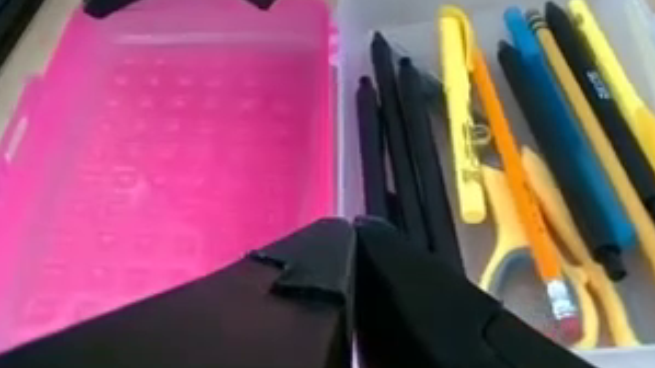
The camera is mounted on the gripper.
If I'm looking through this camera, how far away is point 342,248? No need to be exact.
I'd say 9 cm.
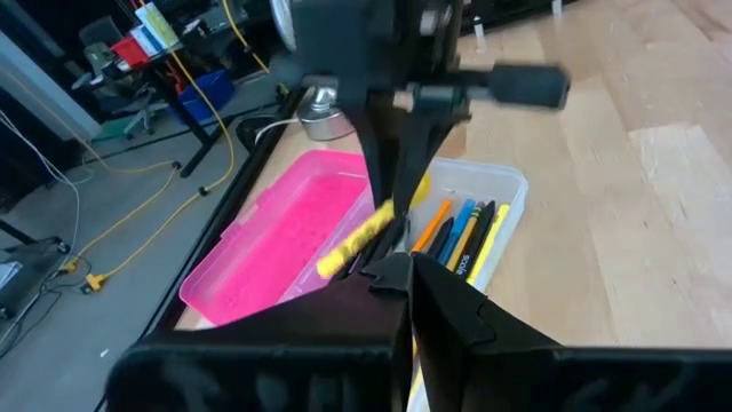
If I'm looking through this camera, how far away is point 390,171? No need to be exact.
I'd say 25 cm.
